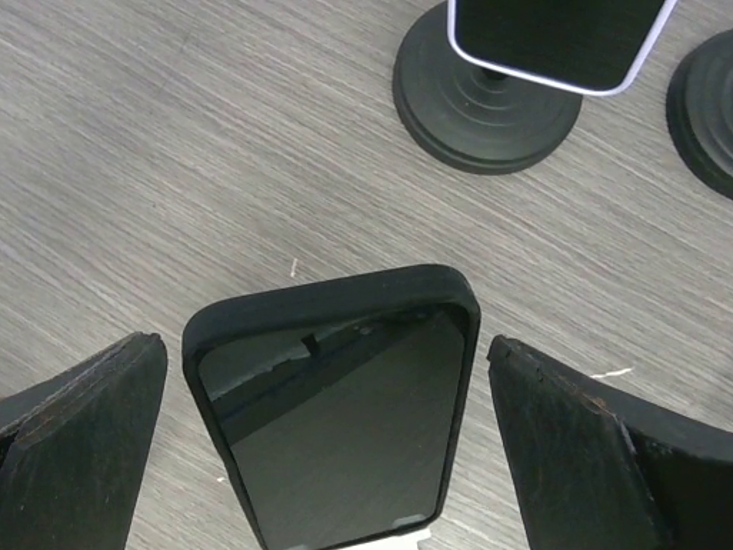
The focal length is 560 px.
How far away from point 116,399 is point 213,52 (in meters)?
0.273

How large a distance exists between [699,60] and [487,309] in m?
0.198

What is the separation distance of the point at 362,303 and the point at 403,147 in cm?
21.8

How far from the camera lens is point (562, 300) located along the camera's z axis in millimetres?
320

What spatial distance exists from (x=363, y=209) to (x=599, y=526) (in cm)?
24.6

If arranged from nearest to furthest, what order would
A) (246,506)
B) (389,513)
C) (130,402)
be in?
(130,402)
(246,506)
(389,513)

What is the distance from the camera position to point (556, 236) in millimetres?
328

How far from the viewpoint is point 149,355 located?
0.443 feet

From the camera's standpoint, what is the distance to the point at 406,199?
0.324m

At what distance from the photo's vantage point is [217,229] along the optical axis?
31.1 cm

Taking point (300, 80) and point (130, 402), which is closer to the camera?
point (130, 402)

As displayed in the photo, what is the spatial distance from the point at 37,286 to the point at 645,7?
1.003 feet

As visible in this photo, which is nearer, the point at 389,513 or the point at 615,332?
the point at 389,513

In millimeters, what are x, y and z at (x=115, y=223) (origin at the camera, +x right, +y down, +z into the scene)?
(-141, -29, 307)

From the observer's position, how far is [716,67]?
0.340m

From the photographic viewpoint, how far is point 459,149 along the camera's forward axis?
31.7 centimetres

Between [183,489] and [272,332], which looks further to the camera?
[183,489]

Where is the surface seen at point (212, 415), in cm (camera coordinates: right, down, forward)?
(-4.1, 3.7, 14.5)

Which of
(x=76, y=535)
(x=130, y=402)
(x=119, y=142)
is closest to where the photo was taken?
(x=76, y=535)

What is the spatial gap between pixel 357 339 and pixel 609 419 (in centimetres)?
6.1

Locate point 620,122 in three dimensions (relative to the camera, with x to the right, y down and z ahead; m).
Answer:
(0.153, -0.092, 0.346)

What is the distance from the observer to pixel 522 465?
5.01 inches

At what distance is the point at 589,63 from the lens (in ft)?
0.714
